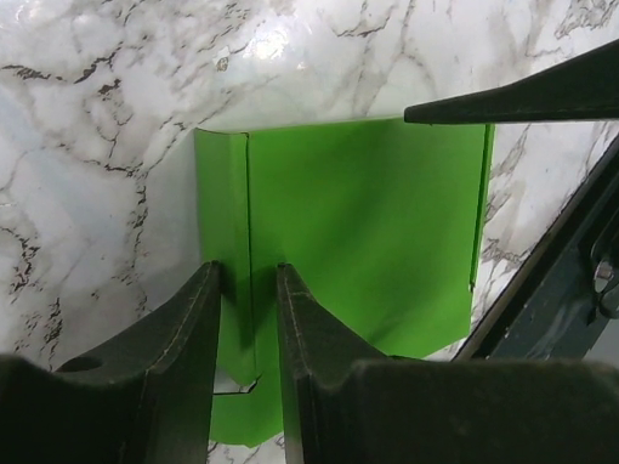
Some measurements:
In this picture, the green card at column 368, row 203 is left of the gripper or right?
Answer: Right.
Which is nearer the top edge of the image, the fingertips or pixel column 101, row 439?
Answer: The fingertips.
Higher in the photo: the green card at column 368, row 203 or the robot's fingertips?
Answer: The green card at column 368, row 203.
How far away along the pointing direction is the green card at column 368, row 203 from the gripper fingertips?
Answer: Roughly 2.7cm.
